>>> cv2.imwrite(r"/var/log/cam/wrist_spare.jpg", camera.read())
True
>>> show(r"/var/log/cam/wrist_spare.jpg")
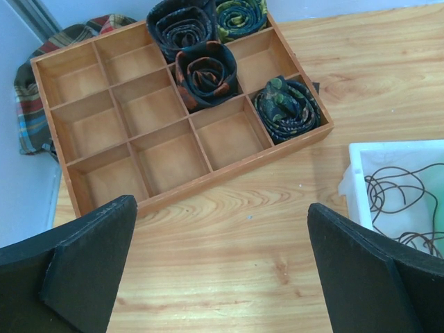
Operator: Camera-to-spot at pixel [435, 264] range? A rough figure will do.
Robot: Approx. 7 cm
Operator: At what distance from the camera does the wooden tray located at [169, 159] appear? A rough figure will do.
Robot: Approx. 42 cm
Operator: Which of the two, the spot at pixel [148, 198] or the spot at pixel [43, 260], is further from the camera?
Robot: The spot at pixel [148, 198]
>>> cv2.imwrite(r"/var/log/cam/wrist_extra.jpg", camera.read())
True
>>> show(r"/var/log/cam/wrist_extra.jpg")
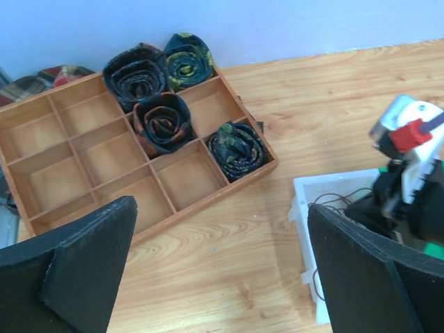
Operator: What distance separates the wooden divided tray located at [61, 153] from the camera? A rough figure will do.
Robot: Approx. 44 cm
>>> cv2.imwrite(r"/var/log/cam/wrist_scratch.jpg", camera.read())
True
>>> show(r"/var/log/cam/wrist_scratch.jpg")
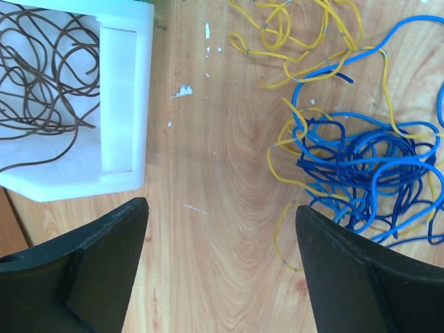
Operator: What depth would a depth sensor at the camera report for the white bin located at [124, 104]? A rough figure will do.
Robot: Approx. 18 cm
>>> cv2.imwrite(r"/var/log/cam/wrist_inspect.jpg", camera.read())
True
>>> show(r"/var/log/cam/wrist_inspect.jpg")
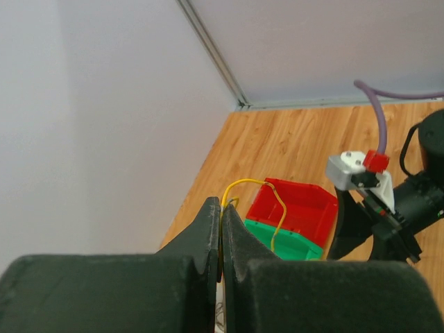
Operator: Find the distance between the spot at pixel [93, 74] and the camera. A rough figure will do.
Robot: Approx. 71 cm
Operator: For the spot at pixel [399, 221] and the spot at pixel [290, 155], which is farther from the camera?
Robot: The spot at pixel [290, 155]
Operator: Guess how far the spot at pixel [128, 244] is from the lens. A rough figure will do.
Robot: Approx. 82 cm
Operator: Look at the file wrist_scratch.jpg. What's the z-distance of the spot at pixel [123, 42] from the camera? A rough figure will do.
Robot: Approx. 17 cm
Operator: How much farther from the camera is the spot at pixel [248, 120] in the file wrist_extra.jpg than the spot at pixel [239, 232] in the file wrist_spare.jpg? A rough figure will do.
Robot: 7 cm
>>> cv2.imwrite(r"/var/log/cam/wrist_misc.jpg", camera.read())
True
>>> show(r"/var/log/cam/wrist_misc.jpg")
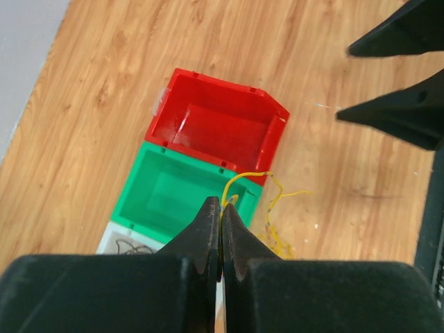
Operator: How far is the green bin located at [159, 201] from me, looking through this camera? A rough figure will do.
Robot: Approx. 48 cm
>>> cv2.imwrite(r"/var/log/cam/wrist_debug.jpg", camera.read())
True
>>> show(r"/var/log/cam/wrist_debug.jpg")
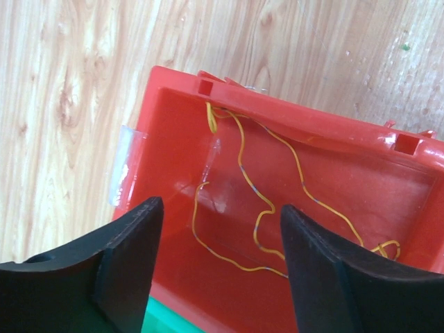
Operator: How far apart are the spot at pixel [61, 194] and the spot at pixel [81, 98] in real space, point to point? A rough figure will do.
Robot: Approx. 10 cm
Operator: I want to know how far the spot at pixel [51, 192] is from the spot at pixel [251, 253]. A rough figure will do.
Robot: Approx. 22 cm
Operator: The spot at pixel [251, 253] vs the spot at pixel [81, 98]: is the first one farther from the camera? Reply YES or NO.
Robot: NO
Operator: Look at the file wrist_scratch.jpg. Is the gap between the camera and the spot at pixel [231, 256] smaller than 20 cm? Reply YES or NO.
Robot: NO
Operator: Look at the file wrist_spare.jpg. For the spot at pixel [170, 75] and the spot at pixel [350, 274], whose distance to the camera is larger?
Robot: The spot at pixel [170, 75]
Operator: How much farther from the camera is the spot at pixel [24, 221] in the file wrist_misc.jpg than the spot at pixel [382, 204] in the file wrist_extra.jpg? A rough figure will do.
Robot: 24 cm
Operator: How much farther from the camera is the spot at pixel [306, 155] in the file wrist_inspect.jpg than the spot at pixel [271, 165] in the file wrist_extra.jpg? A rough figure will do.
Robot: 39 cm
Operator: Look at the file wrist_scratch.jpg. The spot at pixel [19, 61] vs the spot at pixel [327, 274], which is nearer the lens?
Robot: The spot at pixel [327, 274]
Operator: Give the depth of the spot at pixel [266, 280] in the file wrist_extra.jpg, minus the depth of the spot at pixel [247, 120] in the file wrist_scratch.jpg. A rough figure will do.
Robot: 22 cm
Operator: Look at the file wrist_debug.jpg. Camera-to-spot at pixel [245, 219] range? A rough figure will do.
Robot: Approx. 22 cm
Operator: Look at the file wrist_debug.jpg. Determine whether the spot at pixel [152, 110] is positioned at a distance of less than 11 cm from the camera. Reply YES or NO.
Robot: NO
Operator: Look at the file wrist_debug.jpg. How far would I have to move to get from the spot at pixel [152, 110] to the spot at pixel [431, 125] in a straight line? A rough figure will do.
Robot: Approx. 16 cm
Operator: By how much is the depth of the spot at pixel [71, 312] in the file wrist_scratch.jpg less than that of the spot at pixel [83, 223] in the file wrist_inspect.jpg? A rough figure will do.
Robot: 63 cm
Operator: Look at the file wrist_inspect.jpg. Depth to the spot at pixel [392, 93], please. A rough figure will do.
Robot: Approx. 86 cm
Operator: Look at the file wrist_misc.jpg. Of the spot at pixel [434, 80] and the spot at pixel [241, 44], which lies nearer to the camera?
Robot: The spot at pixel [434, 80]
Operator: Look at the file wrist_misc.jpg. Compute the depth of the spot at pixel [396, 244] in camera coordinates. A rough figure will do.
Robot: Approx. 42 cm
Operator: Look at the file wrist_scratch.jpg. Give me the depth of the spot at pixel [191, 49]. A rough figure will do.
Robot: Approx. 20 cm
